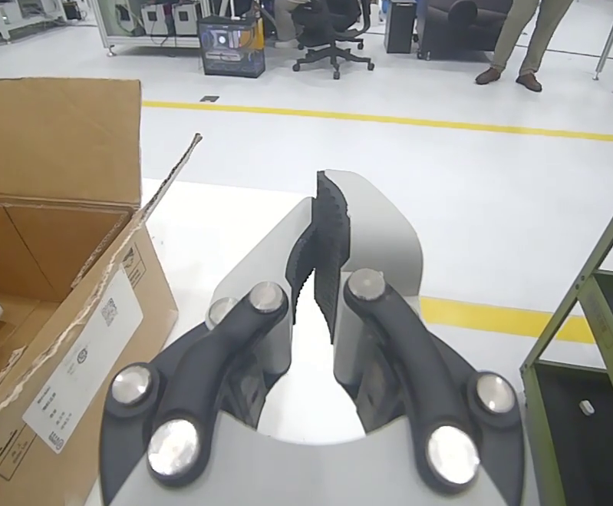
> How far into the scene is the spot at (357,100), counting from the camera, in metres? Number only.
2.357
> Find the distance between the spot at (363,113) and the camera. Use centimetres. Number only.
222.0
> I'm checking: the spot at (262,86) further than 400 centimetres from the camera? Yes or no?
No.
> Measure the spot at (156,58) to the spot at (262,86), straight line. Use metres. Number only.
1.210
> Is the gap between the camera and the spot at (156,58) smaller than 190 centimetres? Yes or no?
No.
